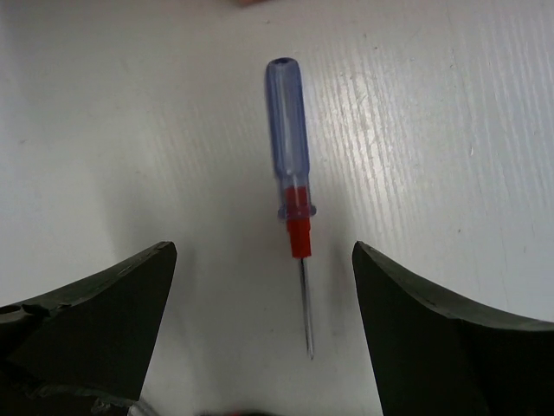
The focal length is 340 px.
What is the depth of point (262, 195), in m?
0.19
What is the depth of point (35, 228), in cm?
20.6
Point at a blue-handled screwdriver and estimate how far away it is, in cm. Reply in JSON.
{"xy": [283, 80], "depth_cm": 16.9}
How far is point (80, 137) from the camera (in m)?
0.20
